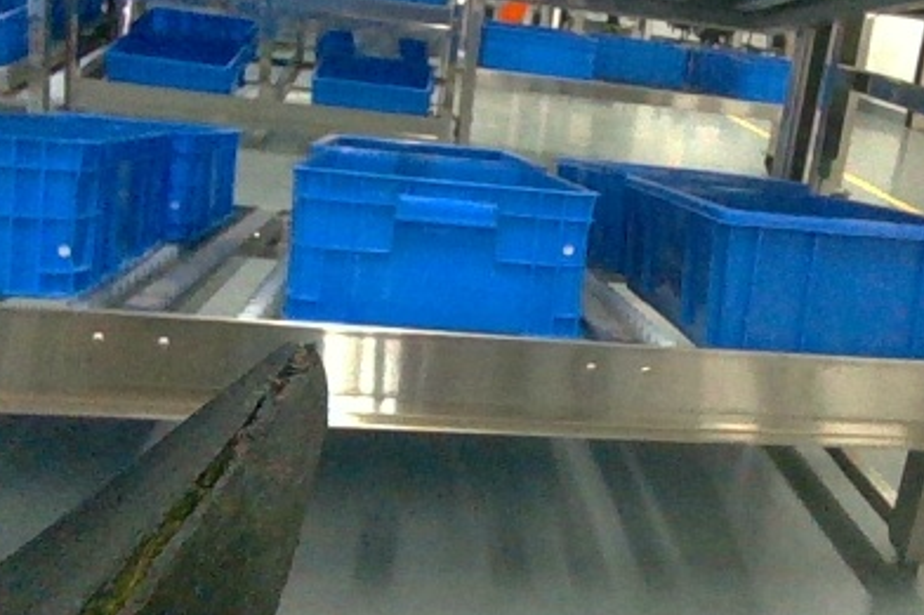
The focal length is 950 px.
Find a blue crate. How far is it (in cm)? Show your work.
Location: (392, 213)
Endpoints: (294, 226), (585, 247)
Size in the image = sqrt((585 - 294)^2 + (247 - 226)^2) = 292 px
Actual size: about 29.8 cm
Depth = focal length * actual size / size in the image = 950 * 29.8 / 292 = 97.0 cm
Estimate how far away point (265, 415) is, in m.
0.086
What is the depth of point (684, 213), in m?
1.165
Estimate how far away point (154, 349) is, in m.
0.874
